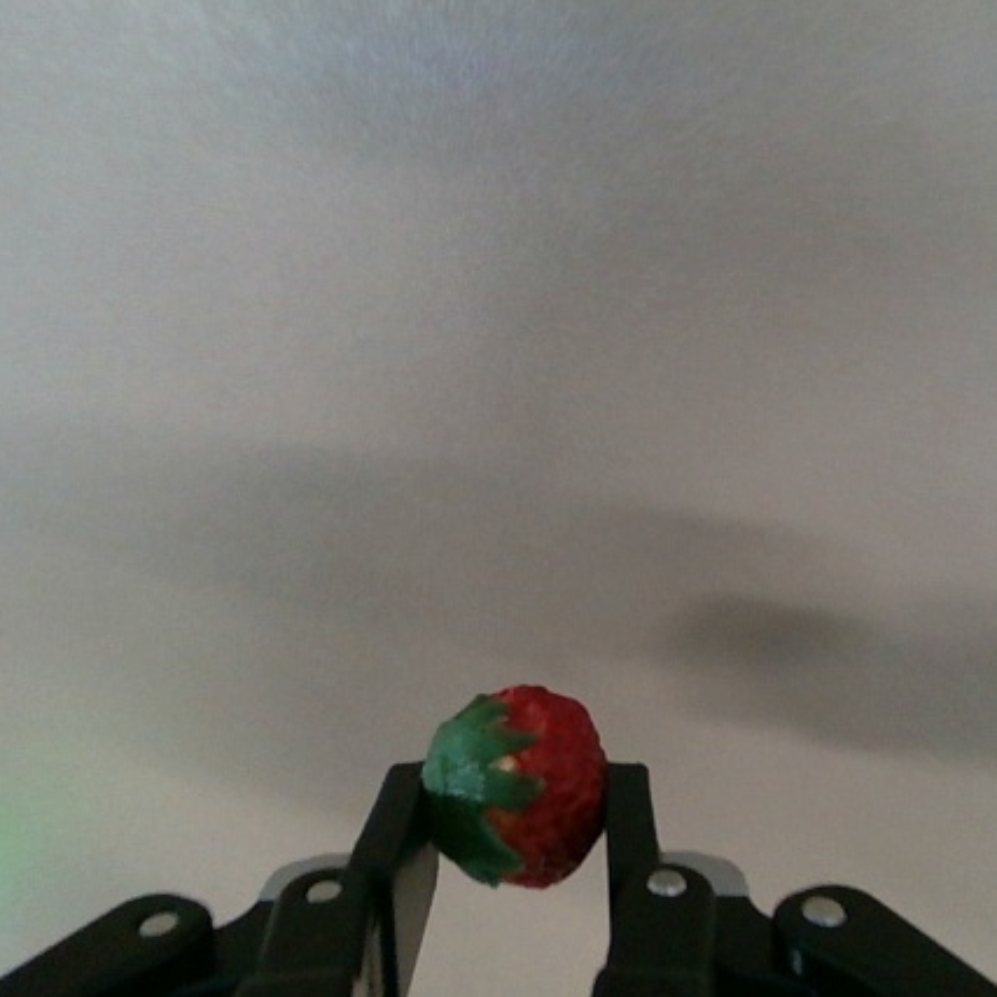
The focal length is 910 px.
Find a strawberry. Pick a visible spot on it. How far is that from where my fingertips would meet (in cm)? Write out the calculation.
Where the fingertips would meet: pixel (518, 811), depth ≈ 16.4 cm
Strawberry: pixel (517, 764), depth ≈ 14.7 cm
Forward = object depth - fingertip depth = 14.7 - 16.4 = -1.7 cm
Right of the fingertips ≈ 0.1 cm
Down from the fingertips ≈ -1.4 cm
Total distance = √(forward² + right² + down²) = √((-1.7)² + 0.1² + (-1.4)²) = 2.2 cm
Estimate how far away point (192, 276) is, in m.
0.20
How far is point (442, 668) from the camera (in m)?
0.23
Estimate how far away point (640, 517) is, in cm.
18.6
